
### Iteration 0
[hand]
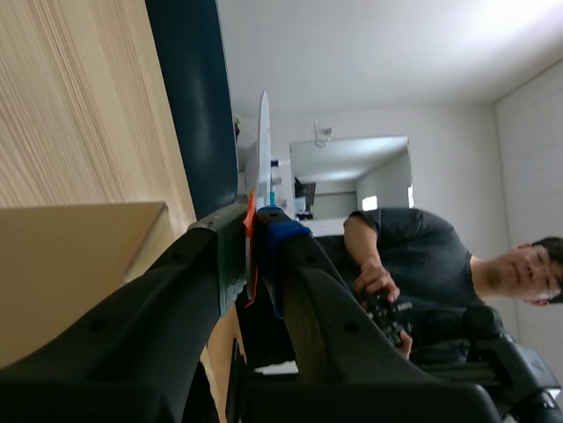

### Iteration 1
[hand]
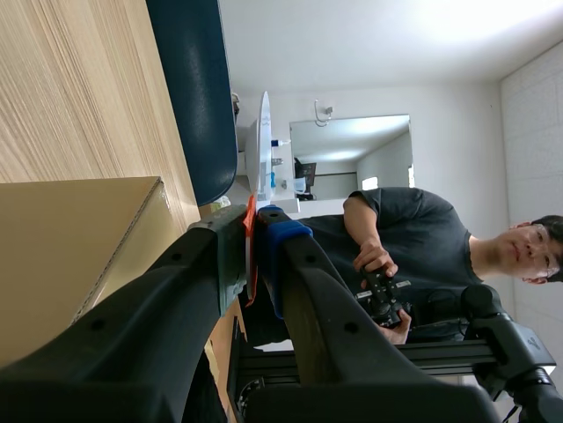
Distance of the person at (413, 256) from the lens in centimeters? 106.5
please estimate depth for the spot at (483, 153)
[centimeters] 274.7
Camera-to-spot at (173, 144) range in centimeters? 50.1
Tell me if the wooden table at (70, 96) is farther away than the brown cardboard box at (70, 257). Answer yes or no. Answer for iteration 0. yes
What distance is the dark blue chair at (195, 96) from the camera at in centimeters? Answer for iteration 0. 55.3
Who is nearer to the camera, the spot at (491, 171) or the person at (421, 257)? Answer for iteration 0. person at (421, 257)
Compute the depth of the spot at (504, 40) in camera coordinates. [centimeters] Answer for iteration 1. 208.4
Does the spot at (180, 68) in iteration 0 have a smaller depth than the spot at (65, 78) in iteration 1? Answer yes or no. no
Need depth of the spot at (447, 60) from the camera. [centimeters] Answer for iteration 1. 233.1
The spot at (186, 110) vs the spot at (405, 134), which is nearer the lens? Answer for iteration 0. spot at (186, 110)
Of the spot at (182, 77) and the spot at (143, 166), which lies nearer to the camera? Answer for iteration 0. spot at (143, 166)
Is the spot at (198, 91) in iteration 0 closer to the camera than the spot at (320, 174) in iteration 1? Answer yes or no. yes
